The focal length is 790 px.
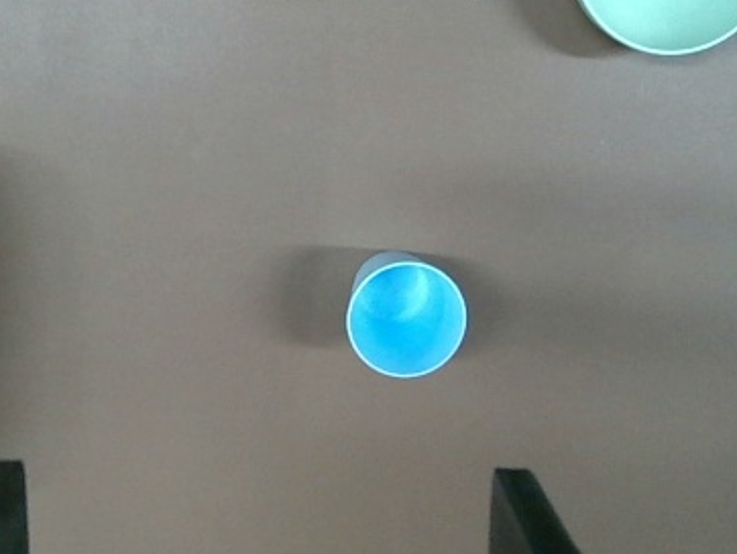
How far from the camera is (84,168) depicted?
1.822ft

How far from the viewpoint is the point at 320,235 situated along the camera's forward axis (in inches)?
22.89

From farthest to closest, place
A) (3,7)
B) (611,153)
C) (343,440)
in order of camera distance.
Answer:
(343,440), (611,153), (3,7)

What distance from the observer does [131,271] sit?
0.58m

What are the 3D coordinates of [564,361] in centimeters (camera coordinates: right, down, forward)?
(14.8, 6.3, 62.0)

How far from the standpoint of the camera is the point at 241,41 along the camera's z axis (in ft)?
1.78

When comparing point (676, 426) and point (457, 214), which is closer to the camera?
point (457, 214)

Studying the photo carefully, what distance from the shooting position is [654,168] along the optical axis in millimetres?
589

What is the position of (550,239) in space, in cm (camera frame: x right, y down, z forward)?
(13.4, -2.9, 59.6)

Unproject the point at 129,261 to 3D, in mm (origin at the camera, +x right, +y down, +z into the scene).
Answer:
(-178, -11, 575)

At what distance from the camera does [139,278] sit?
578 millimetres

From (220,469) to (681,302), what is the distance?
374 millimetres

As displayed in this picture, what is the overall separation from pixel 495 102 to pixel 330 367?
231 mm

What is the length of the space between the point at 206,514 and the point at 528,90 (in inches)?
15.99

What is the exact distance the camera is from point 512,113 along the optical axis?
0.57 m

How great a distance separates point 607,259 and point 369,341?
0.631 ft

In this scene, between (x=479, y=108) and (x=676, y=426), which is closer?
(x=479, y=108)

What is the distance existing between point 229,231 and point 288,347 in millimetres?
99

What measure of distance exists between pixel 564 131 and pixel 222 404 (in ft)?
1.07

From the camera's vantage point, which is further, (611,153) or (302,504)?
(302,504)

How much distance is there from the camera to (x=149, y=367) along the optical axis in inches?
23.46

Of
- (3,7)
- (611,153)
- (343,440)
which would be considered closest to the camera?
(3,7)

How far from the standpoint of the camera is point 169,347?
0.59 meters
